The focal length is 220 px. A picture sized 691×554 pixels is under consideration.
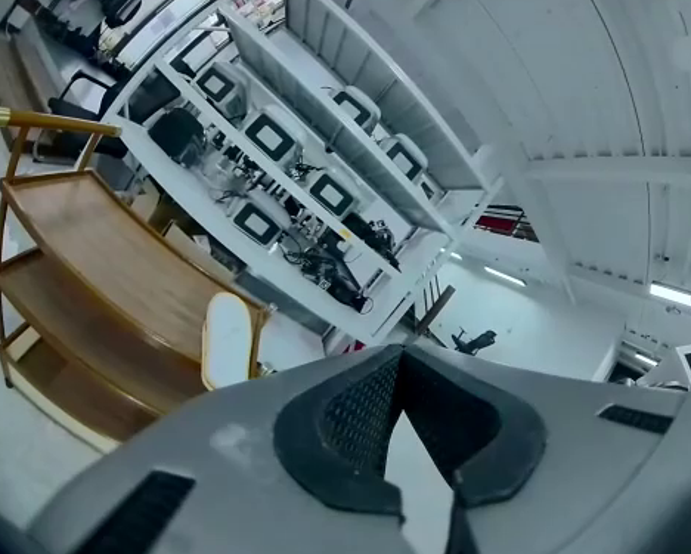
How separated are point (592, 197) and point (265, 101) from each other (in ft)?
10.52

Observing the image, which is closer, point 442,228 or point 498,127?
point 442,228

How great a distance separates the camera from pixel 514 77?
1039 millimetres

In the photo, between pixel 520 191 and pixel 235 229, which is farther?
pixel 520 191

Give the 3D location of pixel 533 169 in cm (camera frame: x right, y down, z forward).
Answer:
(189.4, -106.8, 158.8)

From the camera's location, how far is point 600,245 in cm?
169.5

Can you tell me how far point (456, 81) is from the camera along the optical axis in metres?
1.34

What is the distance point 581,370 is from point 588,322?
90.5cm

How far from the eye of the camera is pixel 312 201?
1.05 metres

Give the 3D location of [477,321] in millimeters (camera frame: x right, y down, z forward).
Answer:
(3046, 1150, 4707)

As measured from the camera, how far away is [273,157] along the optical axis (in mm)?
1040

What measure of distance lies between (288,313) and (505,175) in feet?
8.41

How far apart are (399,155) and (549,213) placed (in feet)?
7.94

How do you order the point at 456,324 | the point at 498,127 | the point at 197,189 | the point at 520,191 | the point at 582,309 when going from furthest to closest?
the point at 456,324, the point at 582,309, the point at 520,191, the point at 498,127, the point at 197,189

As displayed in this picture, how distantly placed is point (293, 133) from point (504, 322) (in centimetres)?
521.9

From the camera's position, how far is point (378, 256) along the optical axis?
120.3cm

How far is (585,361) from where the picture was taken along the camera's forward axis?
2490 mm

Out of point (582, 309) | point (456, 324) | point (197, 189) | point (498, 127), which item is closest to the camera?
point (197, 189)

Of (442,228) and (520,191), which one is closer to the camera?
(442,228)

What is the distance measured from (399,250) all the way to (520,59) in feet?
6.27

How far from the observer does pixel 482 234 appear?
4.40 m

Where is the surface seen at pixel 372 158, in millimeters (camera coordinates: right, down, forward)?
(136, -671, 1157)

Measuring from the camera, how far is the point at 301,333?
1792mm
